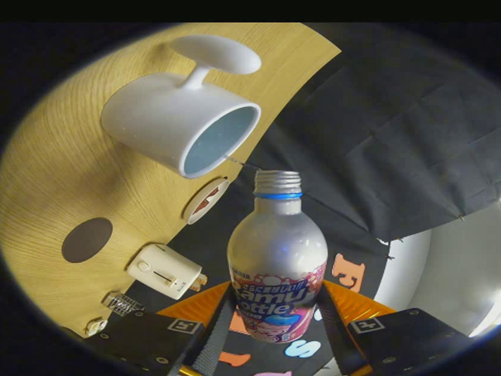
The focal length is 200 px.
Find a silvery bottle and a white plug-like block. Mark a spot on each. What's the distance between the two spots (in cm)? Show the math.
Silvery bottle: at (278, 246), depth ≈ 10.0 cm
White plug-like block: at (161, 267), depth ≈ 38.4 cm
Difference in the image plane ≈ 28.8 cm
Depth difference = 38.4 - 10.0 = 28.4 cm
Distance = √(difference in the image plane² + depth difference²) = √(28.8² + 28.4²) = 40.4 cm
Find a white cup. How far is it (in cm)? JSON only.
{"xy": [172, 115], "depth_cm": 7.8}
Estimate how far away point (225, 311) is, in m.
0.10
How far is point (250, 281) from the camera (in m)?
0.10
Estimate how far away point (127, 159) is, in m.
0.15
